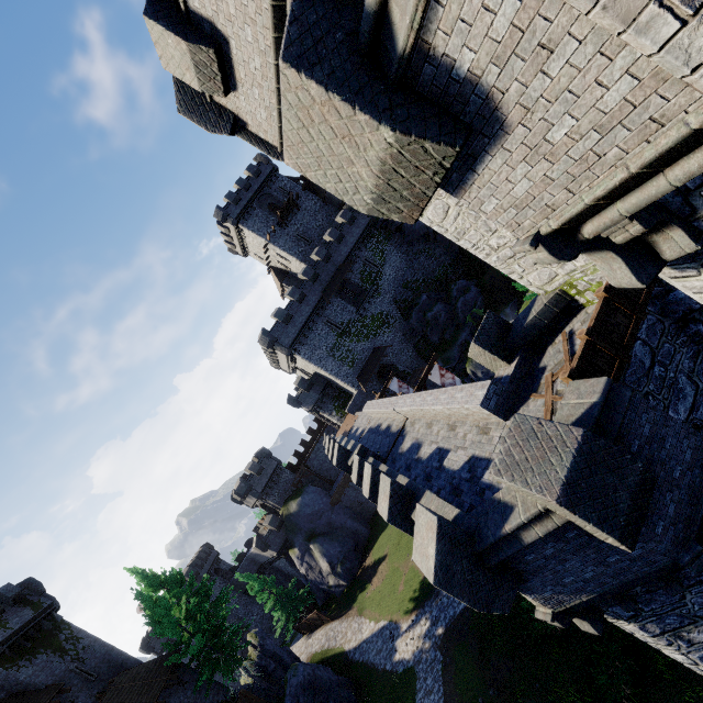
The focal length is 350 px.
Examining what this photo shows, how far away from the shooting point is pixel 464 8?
100 inches

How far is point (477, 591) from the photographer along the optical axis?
7.42 m

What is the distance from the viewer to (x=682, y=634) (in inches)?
316

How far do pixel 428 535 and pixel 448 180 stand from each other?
7185 mm

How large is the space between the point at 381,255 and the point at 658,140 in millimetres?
43013

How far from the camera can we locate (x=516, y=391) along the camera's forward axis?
443 inches

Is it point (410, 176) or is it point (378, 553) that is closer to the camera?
point (410, 176)

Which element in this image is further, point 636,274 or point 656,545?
point 656,545

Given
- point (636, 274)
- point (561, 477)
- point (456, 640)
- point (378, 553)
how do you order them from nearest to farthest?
1. point (636, 274)
2. point (561, 477)
3. point (456, 640)
4. point (378, 553)

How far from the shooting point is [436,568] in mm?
7375

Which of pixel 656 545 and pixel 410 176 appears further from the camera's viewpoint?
pixel 656 545

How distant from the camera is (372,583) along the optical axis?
36.1 meters

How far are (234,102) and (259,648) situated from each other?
131 ft

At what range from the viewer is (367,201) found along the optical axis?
165 inches

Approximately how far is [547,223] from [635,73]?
58.6 inches

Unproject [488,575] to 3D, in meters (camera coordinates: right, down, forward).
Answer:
(2.92, 4.78, 7.51)

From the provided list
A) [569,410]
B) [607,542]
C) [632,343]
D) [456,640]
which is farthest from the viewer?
[456,640]

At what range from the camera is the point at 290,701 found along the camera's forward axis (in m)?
24.9

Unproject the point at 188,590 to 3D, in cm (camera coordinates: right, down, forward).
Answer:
(-1485, 2175, 3200)

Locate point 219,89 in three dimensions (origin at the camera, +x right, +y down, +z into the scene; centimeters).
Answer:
(-355, -702, 942)

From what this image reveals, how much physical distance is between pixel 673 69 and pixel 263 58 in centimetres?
885

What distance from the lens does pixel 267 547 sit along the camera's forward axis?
45.8 metres

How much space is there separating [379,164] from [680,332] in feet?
29.7
